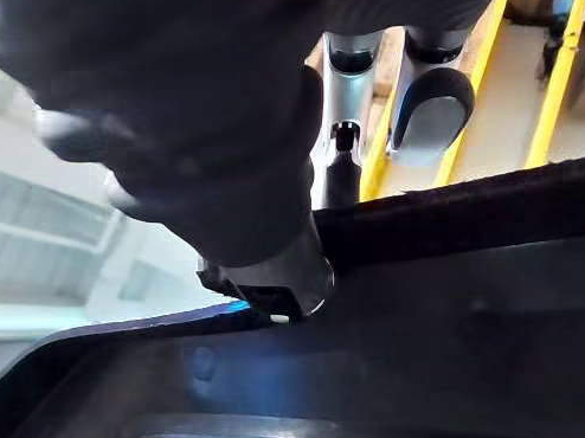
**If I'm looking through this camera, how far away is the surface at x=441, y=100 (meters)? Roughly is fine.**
0.10 m

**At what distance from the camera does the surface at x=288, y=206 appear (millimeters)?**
67 mm

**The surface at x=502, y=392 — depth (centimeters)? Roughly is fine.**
9 cm

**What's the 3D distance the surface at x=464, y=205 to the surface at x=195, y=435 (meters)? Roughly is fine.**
0.11 m

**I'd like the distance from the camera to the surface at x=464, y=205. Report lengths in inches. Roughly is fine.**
4 in

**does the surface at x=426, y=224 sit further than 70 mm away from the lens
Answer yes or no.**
yes

